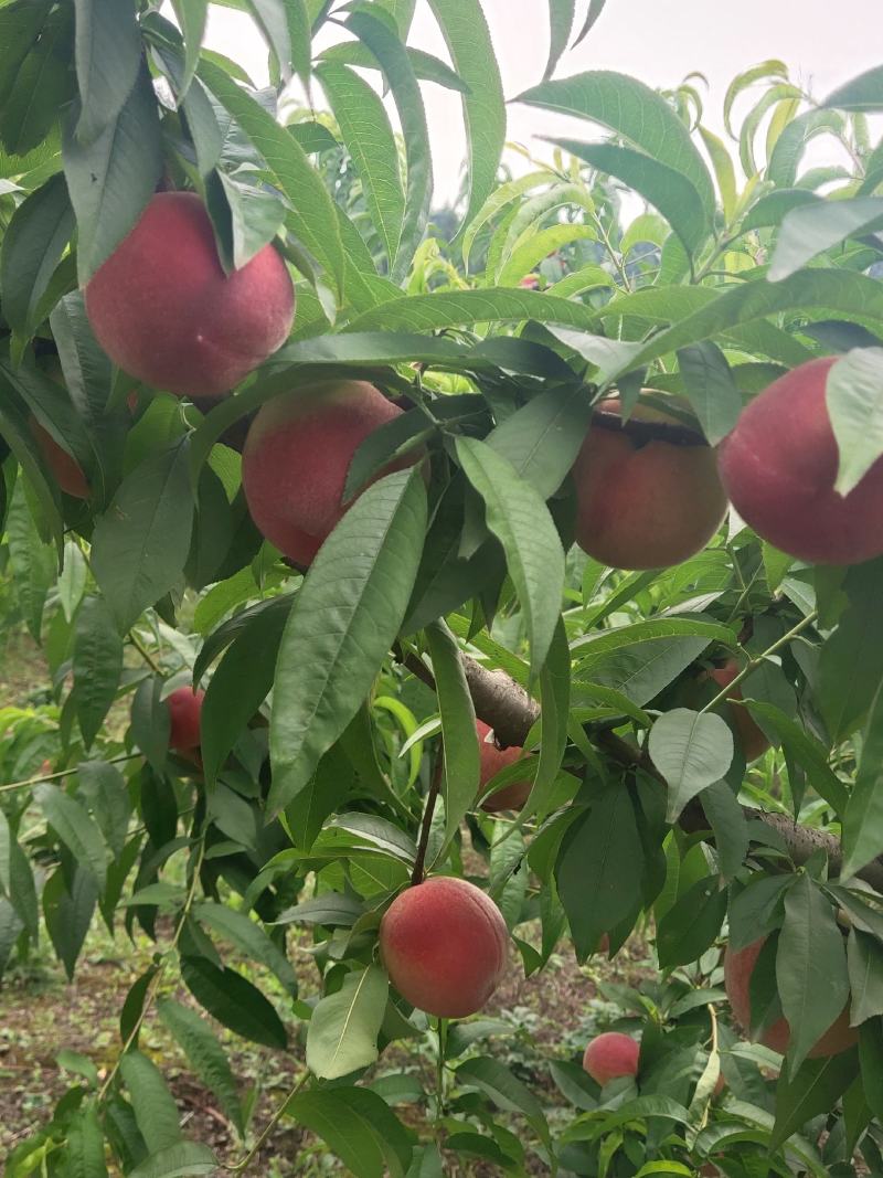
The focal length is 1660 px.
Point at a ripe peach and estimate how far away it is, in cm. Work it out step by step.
Location: (188, 303)
Opposite edges: (107, 261), (275, 350)
Span in the image = sqrt((275 - 107)^2 + (350 - 261)^2) = 190 px
Actual span ≈ 7.1 cm
Distance = focal length * actual span / span in the image = 1660 * 7.1 / 190 = 62.0 cm
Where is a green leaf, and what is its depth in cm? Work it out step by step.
Location: (342, 629)
Opposite edges: (269, 808), (406, 471)
Span in the image = sqrt((406 - 269)^2 + (808 - 471)^2) = 364 px
Actual span ≈ 12.9 cm
Distance = focal length * actual span / span in the image = 1660 * 12.9 / 364 = 58.8 cm
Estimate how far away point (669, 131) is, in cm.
65.2
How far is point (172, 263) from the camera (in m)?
0.614
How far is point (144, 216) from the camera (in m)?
0.622
